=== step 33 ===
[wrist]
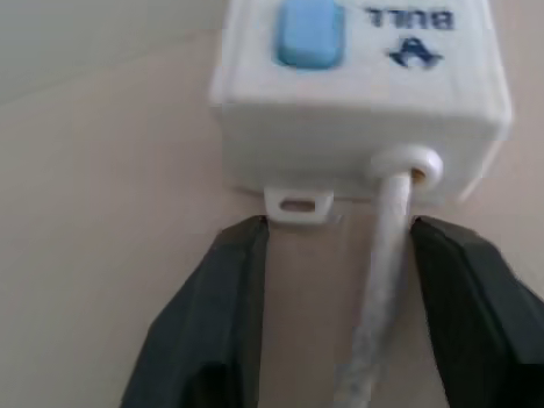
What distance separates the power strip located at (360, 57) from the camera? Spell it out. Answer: Eight centimetres
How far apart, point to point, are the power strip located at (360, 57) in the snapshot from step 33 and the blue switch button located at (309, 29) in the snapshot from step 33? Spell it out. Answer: One centimetre
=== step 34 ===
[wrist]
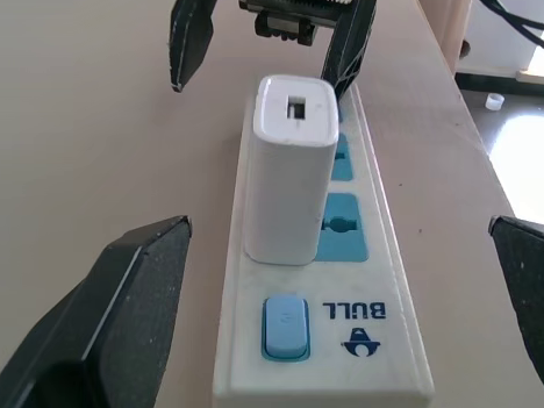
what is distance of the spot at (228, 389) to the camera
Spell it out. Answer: Twelve centimetres
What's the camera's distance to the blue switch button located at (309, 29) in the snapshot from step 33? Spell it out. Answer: Eight centimetres
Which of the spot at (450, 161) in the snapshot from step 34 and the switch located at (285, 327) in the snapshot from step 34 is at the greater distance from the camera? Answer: The spot at (450, 161) in the snapshot from step 34
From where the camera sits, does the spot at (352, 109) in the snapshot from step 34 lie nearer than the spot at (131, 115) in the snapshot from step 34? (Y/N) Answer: Y
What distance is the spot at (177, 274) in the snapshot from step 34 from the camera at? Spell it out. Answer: Ten centimetres
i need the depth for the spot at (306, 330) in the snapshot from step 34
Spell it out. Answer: Thirteen centimetres
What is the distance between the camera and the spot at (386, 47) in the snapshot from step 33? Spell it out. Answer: Nine centimetres
